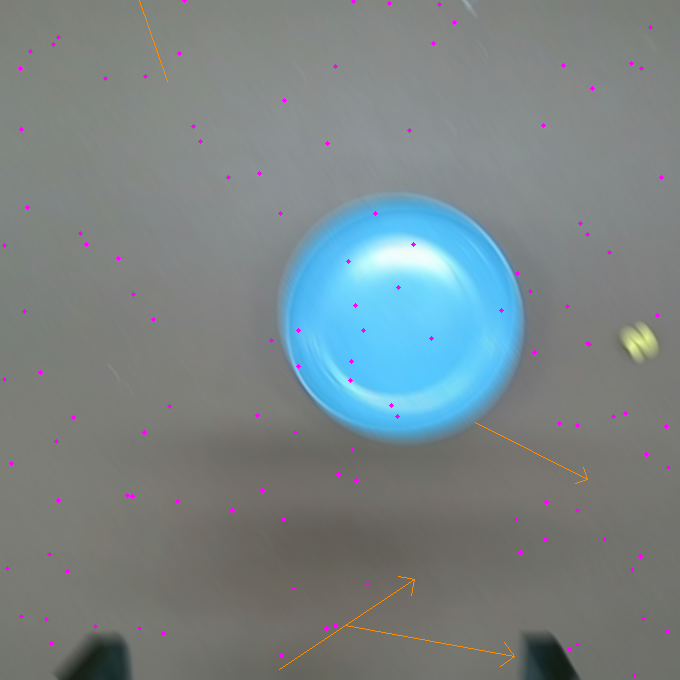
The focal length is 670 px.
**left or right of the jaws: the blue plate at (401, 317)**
Right

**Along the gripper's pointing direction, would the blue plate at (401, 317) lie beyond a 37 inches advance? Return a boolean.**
False

